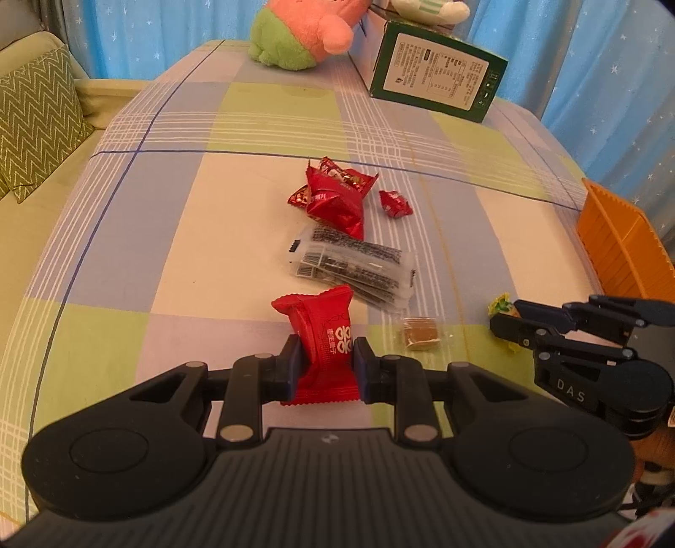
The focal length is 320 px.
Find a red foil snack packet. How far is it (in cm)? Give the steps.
Location: (319, 318)
Edges: (311, 295), (330, 401)
Size in the image = √((330 − 311)² + (401 − 295)²) = 108 px
True size ≈ 5.5 cm
Distance = focal length × true size / size in the image = 320 × 5.5 / 108 = 16.3 cm
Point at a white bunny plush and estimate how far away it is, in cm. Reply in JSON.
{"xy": [427, 12], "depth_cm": 32.4}
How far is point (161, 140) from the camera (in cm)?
28.6
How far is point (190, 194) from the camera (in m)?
0.251
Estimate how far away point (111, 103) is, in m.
0.756
